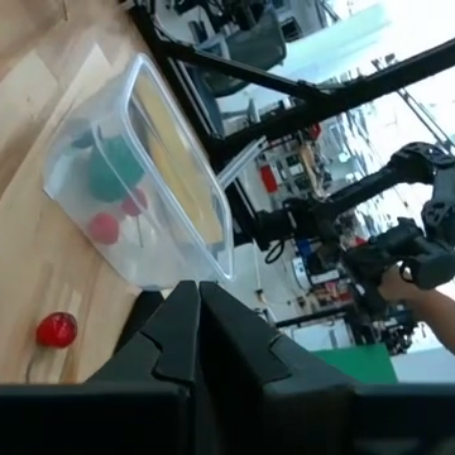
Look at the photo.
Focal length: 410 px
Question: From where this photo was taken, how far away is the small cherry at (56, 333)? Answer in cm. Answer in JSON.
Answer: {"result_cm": 23.3}

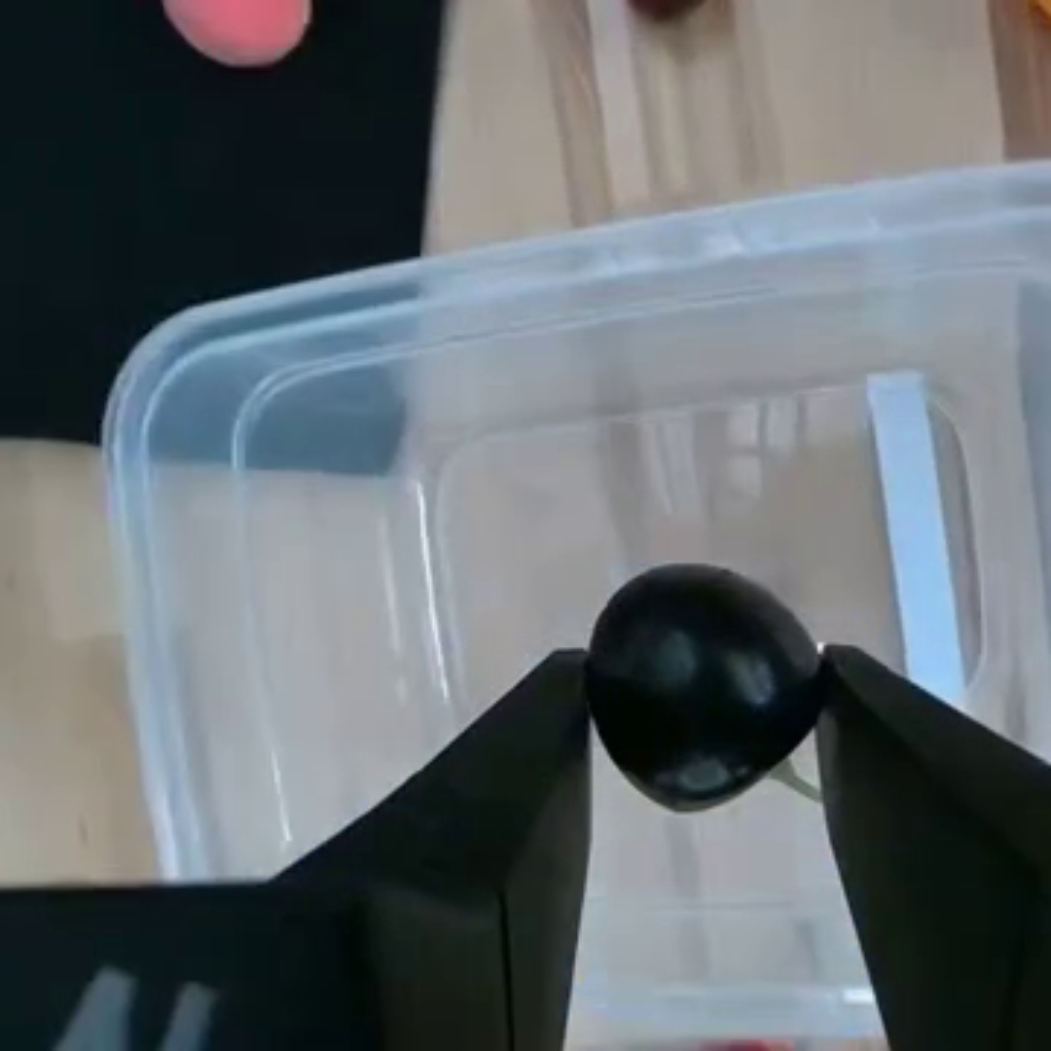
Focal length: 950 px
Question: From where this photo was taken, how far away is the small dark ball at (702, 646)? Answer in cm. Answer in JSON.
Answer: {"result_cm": 10.1}

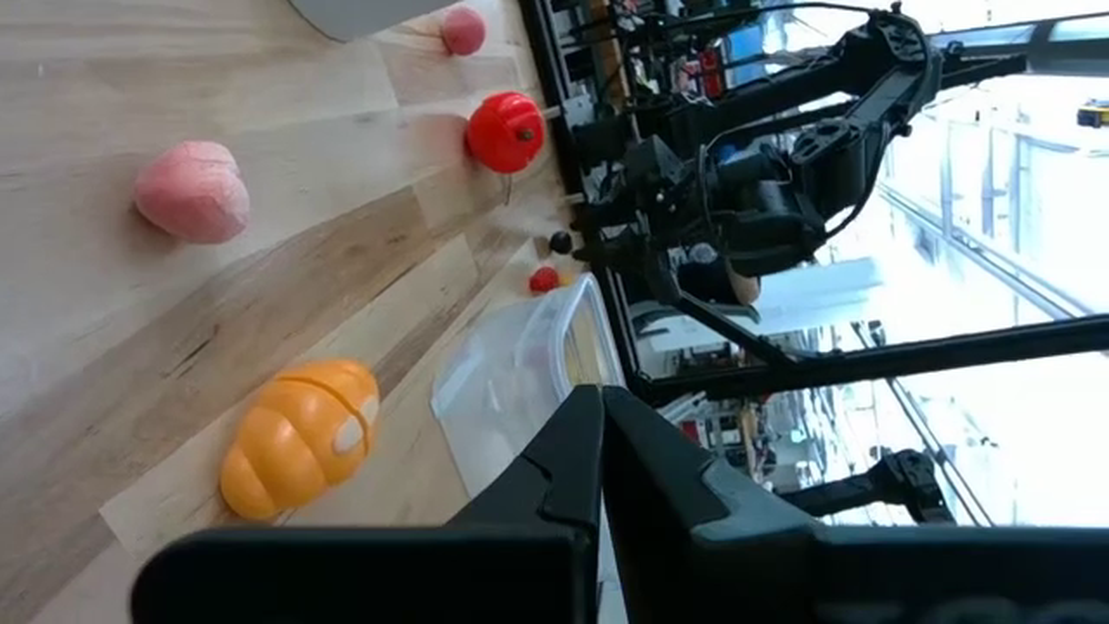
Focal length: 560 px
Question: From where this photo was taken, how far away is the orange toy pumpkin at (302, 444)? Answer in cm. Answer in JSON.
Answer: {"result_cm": 18.8}

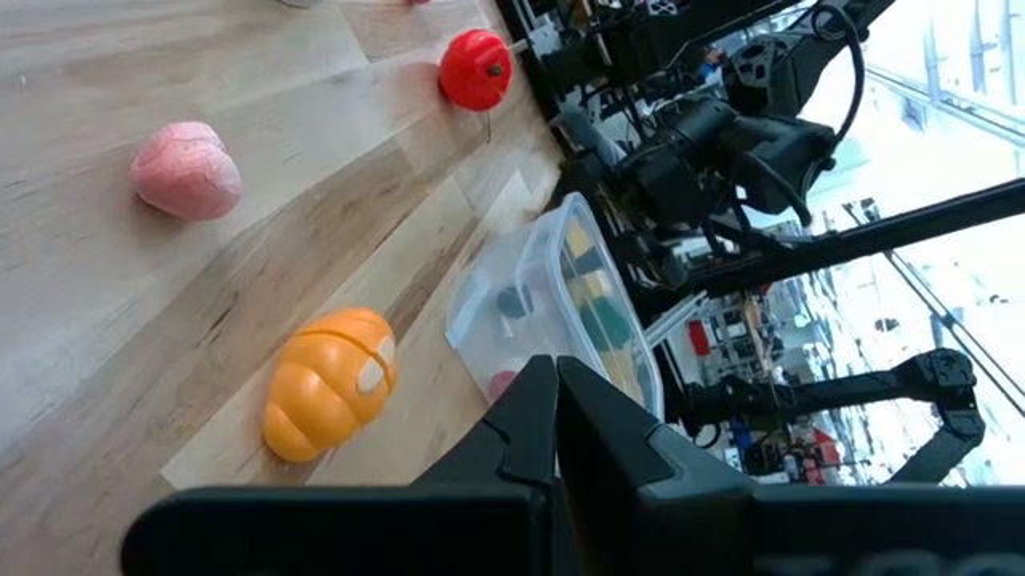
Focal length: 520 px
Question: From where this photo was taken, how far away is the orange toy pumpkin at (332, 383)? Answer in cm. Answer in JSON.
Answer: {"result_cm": 18.8}

